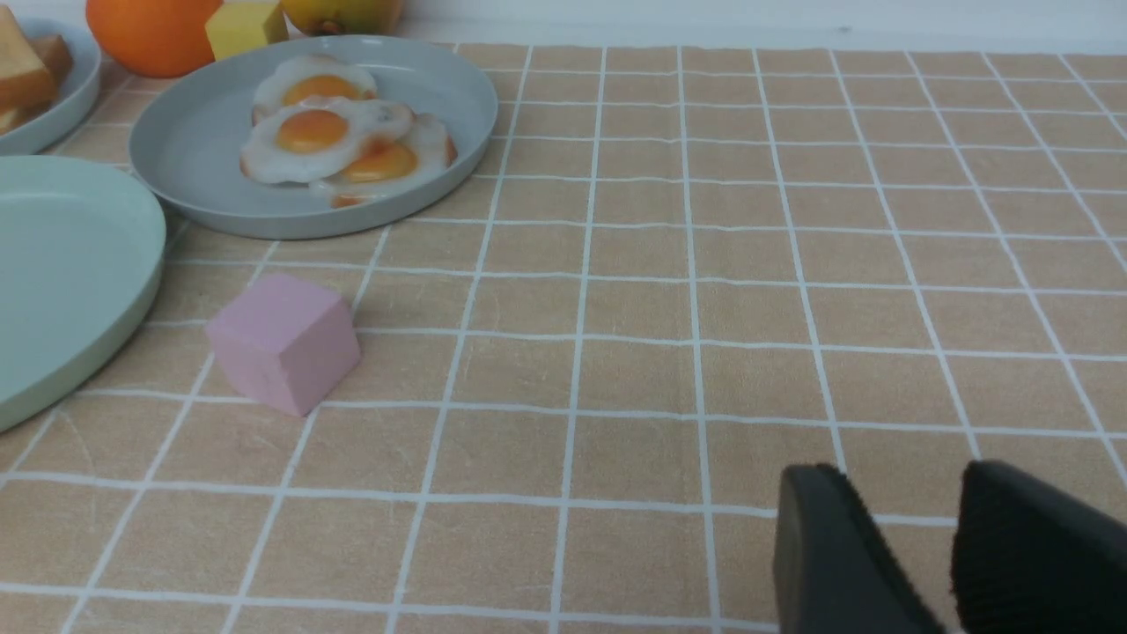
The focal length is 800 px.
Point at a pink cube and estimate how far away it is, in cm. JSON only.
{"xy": [279, 333], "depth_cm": 27.9}
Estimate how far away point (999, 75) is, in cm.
49.1
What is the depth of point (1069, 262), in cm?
35.9
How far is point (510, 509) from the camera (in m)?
0.265
